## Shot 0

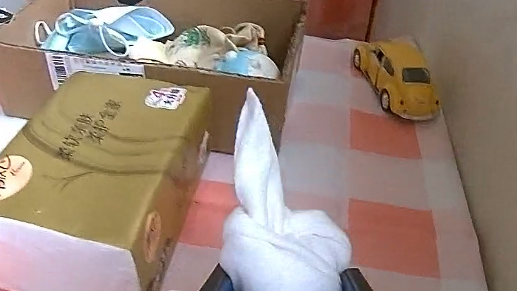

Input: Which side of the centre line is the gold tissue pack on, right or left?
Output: Left
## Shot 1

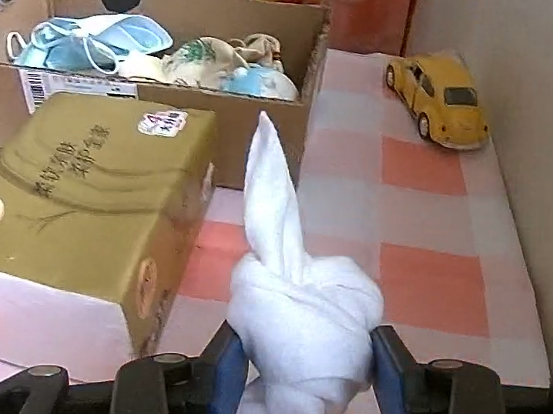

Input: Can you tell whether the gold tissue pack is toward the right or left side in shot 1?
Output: Left
